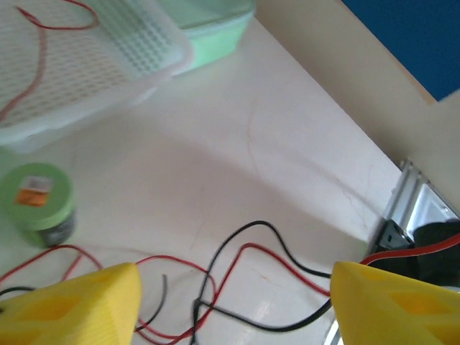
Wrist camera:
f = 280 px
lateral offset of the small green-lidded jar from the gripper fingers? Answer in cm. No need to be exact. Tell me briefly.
Best guess: 15 cm to the left.

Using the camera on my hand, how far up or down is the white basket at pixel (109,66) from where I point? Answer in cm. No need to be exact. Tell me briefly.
Around 3 cm up, I think.

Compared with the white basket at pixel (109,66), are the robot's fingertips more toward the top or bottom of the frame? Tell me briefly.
The robot's fingertips are nearer the bottom of the frame than the white basket at pixel (109,66).

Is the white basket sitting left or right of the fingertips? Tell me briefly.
Hmm, left.

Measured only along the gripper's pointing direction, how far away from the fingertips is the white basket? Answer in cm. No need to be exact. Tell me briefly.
Something like 37 cm.

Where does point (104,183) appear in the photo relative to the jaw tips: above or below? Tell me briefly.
Point (104,183) appears above the jaw tips in the photo.

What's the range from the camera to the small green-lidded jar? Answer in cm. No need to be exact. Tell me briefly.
Somewhere near 21 cm.

